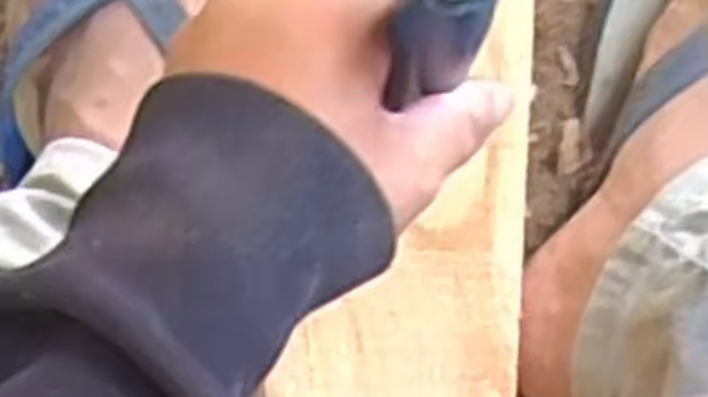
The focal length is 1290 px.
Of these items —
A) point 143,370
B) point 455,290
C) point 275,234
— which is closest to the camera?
point 143,370

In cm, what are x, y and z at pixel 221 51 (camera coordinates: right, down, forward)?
(-3.4, -3.7, 32.5)

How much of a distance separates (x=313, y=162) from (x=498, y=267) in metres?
0.224

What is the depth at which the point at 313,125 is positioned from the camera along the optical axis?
316 mm

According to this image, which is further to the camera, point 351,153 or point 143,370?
point 351,153

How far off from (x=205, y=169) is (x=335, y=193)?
34mm

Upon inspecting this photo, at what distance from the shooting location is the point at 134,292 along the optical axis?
0.271 meters

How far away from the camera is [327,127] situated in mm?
316

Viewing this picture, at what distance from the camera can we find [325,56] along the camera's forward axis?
0.319 metres

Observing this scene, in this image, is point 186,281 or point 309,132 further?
point 309,132

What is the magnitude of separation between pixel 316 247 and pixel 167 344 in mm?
51

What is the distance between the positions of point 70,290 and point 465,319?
276mm

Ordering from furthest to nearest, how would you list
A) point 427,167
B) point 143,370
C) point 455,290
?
point 455,290 > point 427,167 > point 143,370

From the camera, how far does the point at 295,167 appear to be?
12.15 inches

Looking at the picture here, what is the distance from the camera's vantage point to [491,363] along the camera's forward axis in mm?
520

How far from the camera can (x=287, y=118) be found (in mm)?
313

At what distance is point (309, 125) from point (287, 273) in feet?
0.127

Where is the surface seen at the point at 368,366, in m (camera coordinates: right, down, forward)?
(0.006, 0.068, 0.520)

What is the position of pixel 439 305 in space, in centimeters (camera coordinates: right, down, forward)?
(3.4, 4.3, 52.1)

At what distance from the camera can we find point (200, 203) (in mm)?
291

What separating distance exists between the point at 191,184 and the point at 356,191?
0.043m

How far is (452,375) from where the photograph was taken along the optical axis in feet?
1.705
